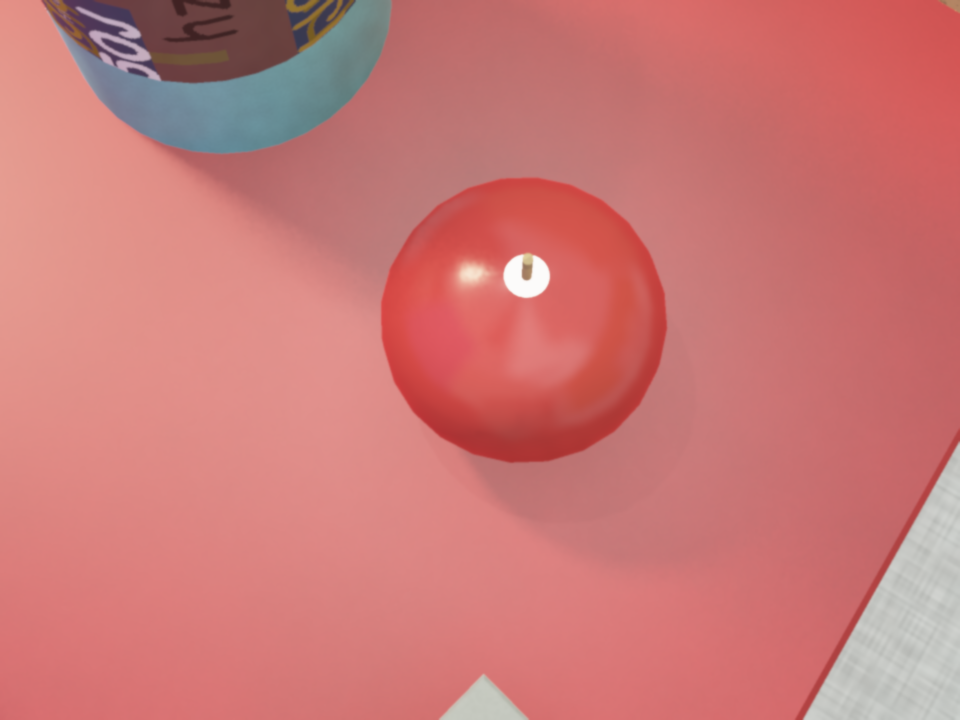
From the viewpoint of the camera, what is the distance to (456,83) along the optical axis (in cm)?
39.9

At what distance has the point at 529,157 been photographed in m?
0.392

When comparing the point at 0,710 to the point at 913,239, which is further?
the point at 913,239

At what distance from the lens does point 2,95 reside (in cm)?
39.8

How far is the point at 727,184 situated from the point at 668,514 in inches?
3.52

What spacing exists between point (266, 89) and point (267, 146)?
0.100 feet

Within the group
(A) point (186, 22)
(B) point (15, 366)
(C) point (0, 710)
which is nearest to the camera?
(A) point (186, 22)

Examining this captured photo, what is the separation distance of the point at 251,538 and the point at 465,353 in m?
0.083

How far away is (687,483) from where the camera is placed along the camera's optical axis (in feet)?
1.204

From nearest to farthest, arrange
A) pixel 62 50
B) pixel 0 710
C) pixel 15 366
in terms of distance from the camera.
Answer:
1. pixel 0 710
2. pixel 15 366
3. pixel 62 50

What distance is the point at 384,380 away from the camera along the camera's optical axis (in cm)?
37.5

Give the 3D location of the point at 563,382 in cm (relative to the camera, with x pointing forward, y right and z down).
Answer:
(31.9, 1.8, 0.5)

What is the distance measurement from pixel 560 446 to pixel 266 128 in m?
0.119

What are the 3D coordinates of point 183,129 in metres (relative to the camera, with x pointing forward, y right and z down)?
(0.381, -0.076, -0.059)

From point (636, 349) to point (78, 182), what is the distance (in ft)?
0.526

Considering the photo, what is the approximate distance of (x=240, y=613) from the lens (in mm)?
358

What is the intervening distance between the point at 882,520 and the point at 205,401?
0.170 metres

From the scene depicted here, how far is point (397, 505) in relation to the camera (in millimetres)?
366

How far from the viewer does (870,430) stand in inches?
14.60

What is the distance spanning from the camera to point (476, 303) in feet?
1.043

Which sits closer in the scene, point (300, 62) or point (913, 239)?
point (300, 62)

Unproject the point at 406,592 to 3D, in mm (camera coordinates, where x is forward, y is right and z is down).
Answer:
(360, -18, 56)
